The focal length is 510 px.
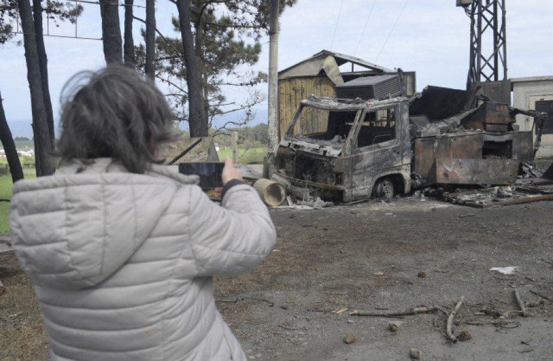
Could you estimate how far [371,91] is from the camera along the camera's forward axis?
34.7 ft

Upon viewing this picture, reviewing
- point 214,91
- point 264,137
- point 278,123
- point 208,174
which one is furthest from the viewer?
point 264,137

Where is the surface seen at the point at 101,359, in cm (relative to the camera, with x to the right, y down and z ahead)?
(-46, 46, 132)

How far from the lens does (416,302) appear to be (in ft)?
14.9

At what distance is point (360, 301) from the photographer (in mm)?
4621

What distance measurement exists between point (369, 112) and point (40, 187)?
9743 millimetres

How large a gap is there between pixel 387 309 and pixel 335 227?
366cm

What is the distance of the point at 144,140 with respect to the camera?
1.33 m

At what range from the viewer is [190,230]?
1278 mm

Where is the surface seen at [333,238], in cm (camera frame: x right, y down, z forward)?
(81, 83, 725)

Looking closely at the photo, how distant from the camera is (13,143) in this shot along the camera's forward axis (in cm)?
1062

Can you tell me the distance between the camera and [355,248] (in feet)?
21.7

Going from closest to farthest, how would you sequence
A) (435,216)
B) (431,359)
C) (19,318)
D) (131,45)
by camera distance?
(431,359) → (19,318) → (435,216) → (131,45)

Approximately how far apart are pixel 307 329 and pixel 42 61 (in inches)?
491

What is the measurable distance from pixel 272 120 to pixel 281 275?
9039 mm

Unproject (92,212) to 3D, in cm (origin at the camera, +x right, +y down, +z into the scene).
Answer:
(-43, 8, 120)

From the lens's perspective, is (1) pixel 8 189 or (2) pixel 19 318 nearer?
(2) pixel 19 318

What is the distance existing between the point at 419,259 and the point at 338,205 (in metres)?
4.23

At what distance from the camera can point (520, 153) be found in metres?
12.5

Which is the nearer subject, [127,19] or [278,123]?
[127,19]

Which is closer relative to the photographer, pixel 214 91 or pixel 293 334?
pixel 293 334

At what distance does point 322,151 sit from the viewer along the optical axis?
32.3 ft

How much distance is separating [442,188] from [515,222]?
3.10 meters
